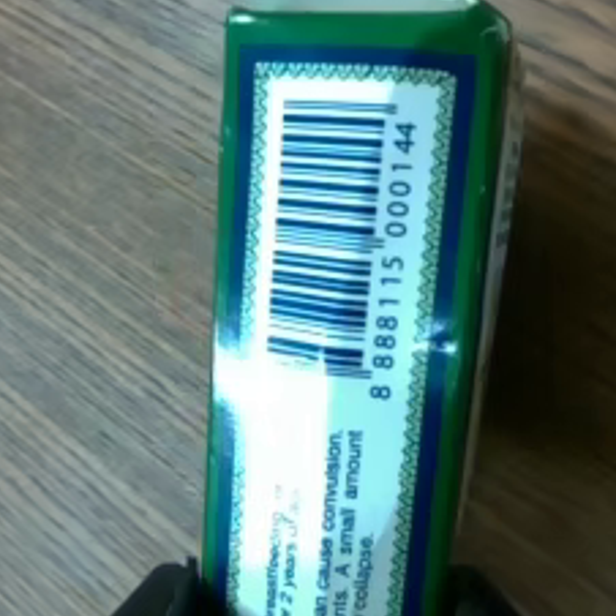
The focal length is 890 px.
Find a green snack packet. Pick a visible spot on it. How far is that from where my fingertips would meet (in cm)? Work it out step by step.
Where the fingertips would meet: at (317, 605), depth ≈ 9.5 cm
Green snack packet: at (372, 66), depth ≈ 7.2 cm
Ahead = object depth - fingertip depth = 7.2 - 9.5 = -2.3 cm
Right of the fingertips ≈ 0.5 cm
Down from the fingertips ≈ -5.2 cm
Total distance = sqrt(ahead^2 + right^2 + down^2) = sqrt((-2.3)^2 + 0.5^2 + (-5.2)^2) = 5.7 cm
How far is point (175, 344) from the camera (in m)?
0.14
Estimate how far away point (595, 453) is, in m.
0.11
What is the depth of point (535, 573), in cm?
11.6
